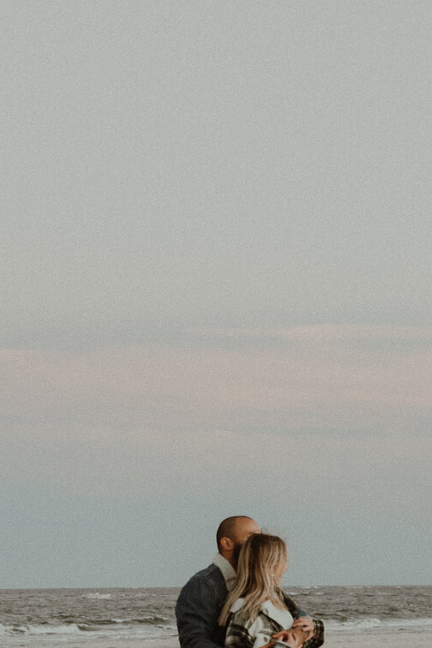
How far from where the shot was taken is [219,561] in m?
5.96

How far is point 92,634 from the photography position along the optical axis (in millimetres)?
38586

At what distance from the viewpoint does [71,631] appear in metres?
40.4

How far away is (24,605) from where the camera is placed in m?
69.8

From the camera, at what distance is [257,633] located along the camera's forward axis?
18.7 ft

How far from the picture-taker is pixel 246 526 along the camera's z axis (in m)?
5.97

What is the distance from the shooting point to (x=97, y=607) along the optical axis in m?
64.2

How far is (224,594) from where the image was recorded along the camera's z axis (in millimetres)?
5882

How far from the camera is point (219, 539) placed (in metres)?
5.96
